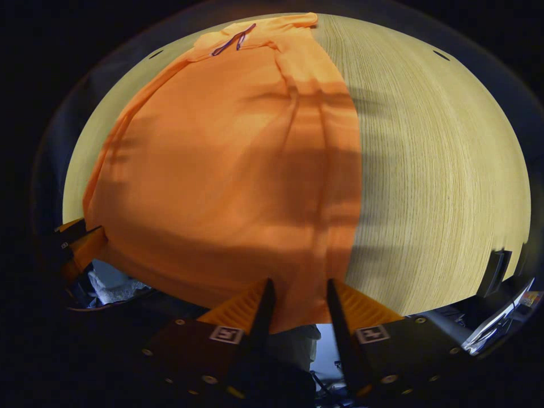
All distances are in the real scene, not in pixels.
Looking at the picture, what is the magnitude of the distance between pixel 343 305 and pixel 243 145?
0.16 metres

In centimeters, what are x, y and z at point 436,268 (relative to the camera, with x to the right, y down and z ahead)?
(15.7, 7.1, 11.1)

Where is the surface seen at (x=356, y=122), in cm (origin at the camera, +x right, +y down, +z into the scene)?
(7.2, -8.4, 13.5)

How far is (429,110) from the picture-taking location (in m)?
0.12

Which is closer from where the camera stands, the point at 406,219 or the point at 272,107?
the point at 406,219

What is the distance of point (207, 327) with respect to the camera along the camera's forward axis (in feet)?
0.22

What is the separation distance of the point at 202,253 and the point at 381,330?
0.497ft

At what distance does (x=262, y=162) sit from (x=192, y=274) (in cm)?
13.5

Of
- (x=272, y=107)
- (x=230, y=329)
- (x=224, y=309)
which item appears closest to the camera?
(x=230, y=329)

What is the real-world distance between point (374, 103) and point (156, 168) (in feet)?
0.79

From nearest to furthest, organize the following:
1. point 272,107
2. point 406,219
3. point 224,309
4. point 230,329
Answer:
1. point 230,329
2. point 224,309
3. point 406,219
4. point 272,107

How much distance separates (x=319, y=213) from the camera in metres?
0.14

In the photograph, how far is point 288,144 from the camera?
0.474 ft

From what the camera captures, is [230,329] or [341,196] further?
[341,196]

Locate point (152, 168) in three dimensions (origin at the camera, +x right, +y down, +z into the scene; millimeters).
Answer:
(-137, -46, 170)

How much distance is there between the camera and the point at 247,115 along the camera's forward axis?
0.15 m

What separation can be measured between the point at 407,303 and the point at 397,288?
0.03 m

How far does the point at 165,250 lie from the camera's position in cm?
15.9

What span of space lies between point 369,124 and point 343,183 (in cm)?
7.2

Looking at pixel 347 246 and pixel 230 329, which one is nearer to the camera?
pixel 230 329

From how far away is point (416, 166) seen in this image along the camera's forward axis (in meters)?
0.12

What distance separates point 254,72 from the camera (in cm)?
15.2

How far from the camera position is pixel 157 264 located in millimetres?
159
